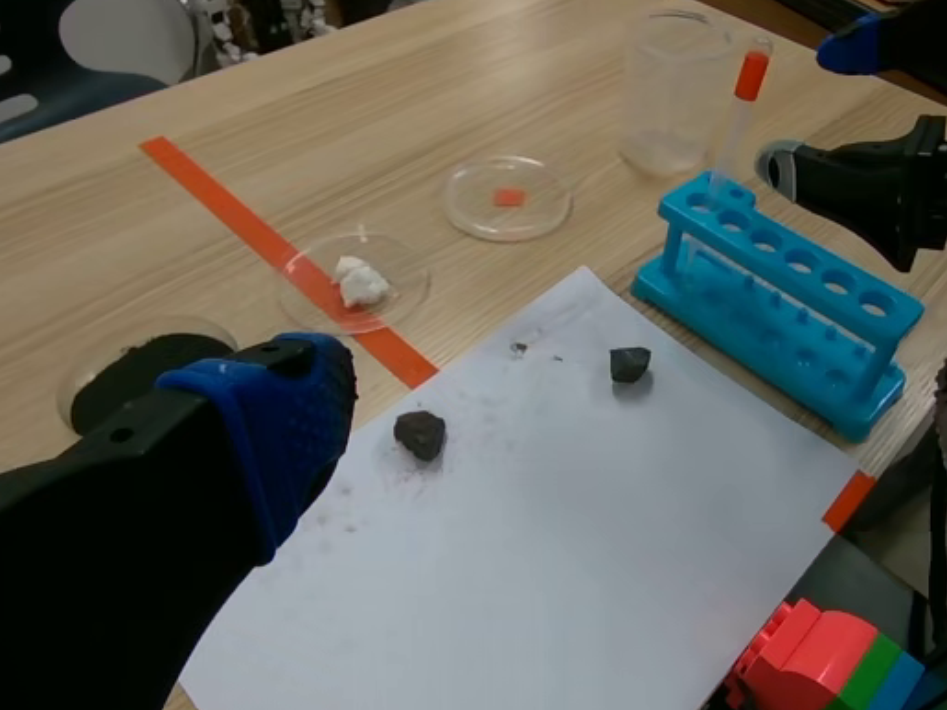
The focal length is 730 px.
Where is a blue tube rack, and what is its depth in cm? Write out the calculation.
Location: (729, 286)
Opposite edges: (668, 227), (904, 384)
Apparent size = √((904 - 668)² + (384 - 227)²) = 283 px
True size ≈ 16.0 cm
Distance from the camera = focal length × true size / apparent size = 730 × 16.0 / 283 = 41.3 cm
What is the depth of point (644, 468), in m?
0.37
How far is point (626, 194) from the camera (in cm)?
52.7
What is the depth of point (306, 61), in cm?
61.8
